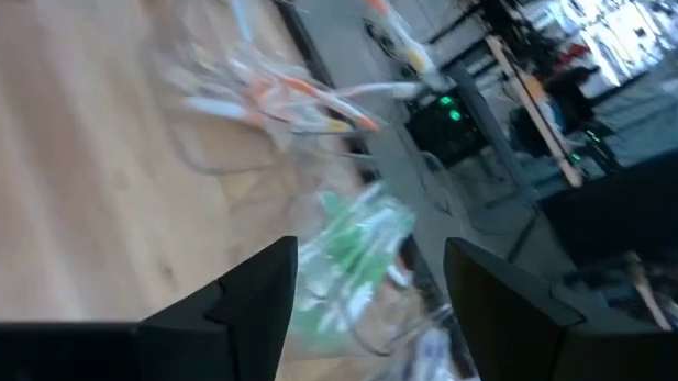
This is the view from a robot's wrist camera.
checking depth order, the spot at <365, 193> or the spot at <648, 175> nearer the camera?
The spot at <365, 193>

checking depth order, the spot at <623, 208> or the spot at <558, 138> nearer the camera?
The spot at <558, 138>

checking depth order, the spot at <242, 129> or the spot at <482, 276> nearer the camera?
The spot at <482, 276>

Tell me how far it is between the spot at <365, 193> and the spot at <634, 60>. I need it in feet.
12.6 feet

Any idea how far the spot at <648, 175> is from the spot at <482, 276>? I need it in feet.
13.4 feet

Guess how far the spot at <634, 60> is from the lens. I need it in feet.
10.1 feet

